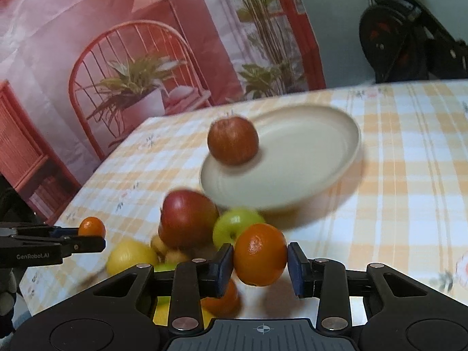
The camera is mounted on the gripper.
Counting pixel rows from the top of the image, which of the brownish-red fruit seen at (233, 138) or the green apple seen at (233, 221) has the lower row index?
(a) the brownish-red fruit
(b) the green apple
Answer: (a) the brownish-red fruit
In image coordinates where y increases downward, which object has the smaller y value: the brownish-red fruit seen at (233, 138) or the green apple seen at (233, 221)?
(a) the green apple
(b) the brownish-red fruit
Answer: (b) the brownish-red fruit
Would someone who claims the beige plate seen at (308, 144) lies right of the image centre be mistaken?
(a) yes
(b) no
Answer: (b) no
